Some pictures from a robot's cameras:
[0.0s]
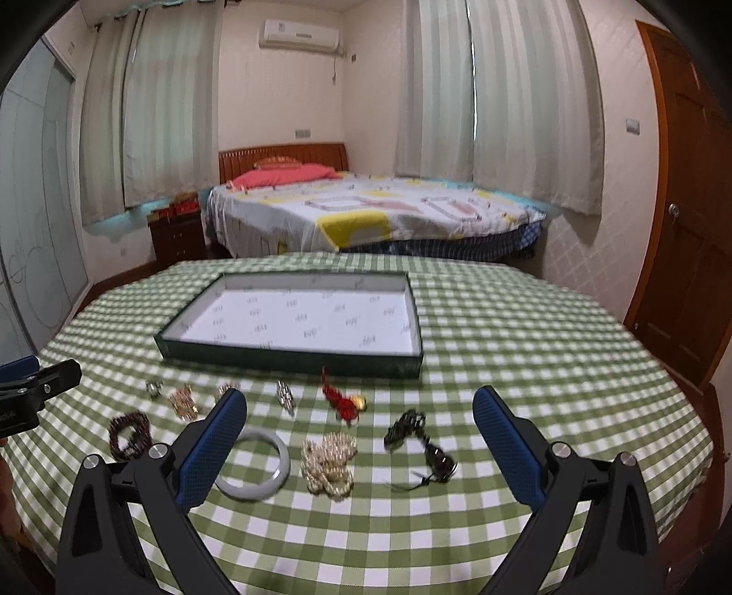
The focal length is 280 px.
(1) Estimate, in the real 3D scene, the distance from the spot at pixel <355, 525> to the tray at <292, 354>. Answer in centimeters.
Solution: Roughly 17.3 centimetres in a straight line.
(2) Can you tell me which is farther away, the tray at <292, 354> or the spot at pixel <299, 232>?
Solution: My answer is the spot at pixel <299, 232>.
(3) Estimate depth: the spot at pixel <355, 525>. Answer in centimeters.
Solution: Around 15.5 centimetres.
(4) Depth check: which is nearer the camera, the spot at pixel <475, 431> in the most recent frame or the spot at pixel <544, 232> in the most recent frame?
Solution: The spot at pixel <475, 431> in the most recent frame.
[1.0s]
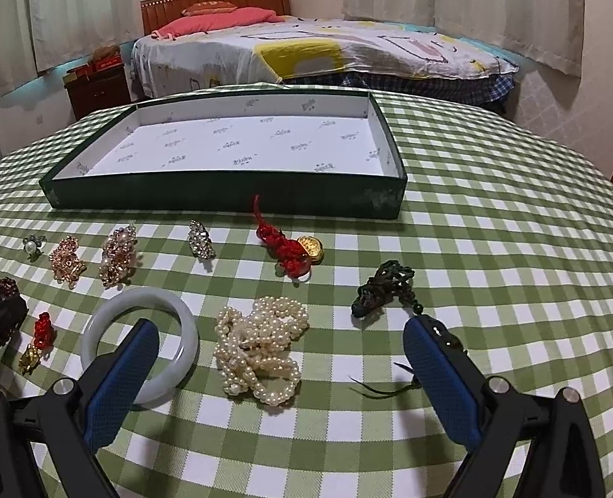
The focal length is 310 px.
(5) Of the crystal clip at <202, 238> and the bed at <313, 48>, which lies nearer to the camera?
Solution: The crystal clip, by the look of it.
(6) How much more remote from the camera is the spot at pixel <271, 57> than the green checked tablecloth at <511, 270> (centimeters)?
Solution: 35.4 centimetres, approximately.
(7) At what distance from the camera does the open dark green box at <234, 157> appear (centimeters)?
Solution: Estimated at 28.0 centimetres.
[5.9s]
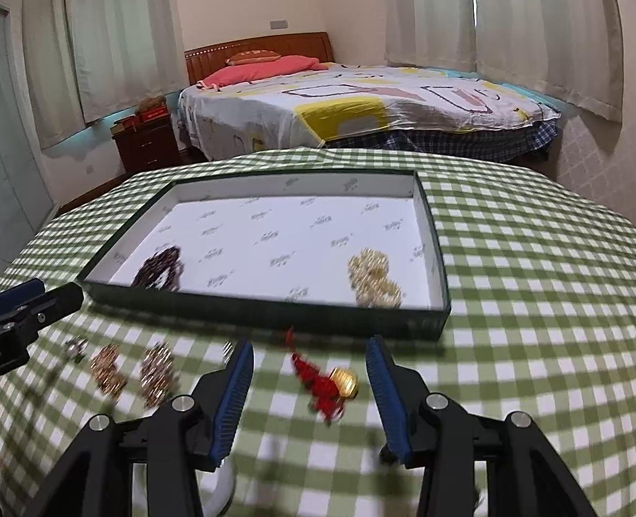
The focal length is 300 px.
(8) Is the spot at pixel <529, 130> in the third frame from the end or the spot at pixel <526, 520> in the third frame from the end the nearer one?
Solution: The spot at pixel <526, 520> in the third frame from the end, by the look of it.
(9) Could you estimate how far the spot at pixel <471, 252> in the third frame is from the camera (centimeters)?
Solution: It's roughly 25.5 centimetres from the lens.
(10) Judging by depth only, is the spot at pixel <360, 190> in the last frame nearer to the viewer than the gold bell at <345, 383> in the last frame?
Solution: nope
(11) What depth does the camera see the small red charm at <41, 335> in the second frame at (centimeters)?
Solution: It's roughly 12.3 centimetres from the lens.
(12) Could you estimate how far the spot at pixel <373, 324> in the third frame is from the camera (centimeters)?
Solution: 17.8 centimetres, roughly.
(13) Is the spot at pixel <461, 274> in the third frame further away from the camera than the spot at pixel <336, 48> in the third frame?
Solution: nope
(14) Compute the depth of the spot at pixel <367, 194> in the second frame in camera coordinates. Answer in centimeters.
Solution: 19.3 centimetres.
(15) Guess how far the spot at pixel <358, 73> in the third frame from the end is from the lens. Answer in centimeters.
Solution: Roughly 210.7 centimetres.
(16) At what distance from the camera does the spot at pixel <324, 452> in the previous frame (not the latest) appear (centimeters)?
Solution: Depth: 10.5 centimetres.
